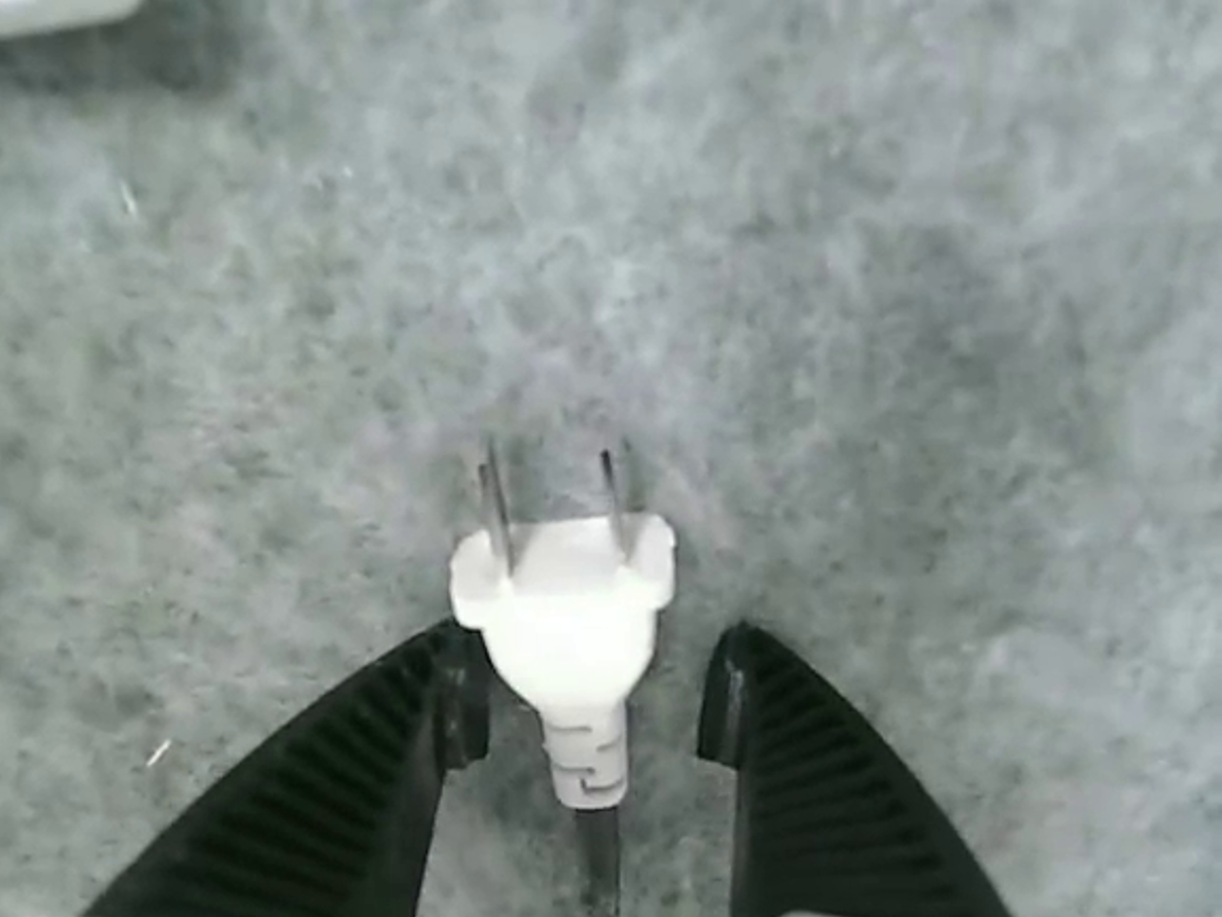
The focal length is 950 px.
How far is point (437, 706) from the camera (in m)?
0.11
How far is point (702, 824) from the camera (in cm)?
12.9
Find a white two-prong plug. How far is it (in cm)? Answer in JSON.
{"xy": [566, 596], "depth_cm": 10.3}
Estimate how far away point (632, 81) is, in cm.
8.9
